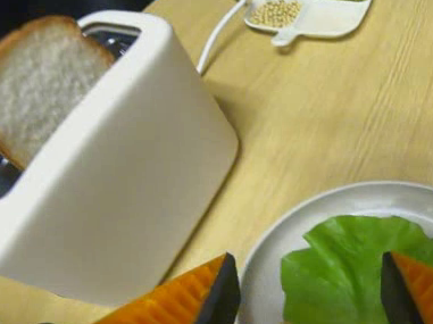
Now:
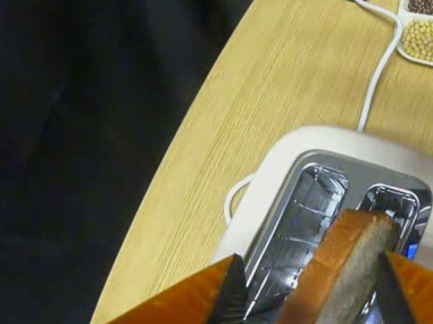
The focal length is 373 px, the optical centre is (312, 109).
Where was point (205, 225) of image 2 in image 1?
hidden
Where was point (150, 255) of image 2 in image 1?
hidden
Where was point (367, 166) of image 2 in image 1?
[106, 27]
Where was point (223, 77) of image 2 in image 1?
hidden
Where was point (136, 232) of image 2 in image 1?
hidden
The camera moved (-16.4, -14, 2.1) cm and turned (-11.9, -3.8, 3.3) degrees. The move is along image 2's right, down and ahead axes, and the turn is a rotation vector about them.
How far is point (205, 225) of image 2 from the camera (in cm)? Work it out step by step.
Same point in image 1: hidden, so can't triangulate
Depth ≈ 38.5 cm
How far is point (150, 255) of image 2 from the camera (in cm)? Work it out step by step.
Same point in image 1: hidden, so can't triangulate
Depth ≈ 38.4 cm
